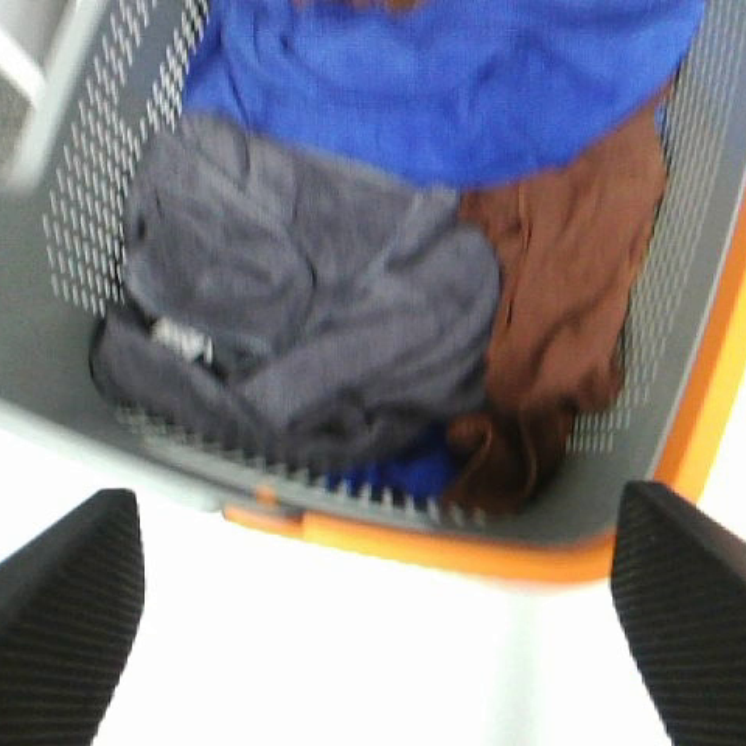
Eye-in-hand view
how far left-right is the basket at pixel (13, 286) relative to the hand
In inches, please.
5.3 inches to the left

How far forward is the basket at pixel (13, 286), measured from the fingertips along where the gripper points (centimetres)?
18.2 centimetres

